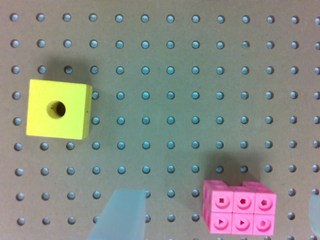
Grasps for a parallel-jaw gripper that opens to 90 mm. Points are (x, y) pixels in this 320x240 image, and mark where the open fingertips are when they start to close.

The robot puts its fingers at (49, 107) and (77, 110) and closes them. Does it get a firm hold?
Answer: No

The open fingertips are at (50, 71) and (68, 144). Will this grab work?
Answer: Yes

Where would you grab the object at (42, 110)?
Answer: [[24, 105], [101, 112]]

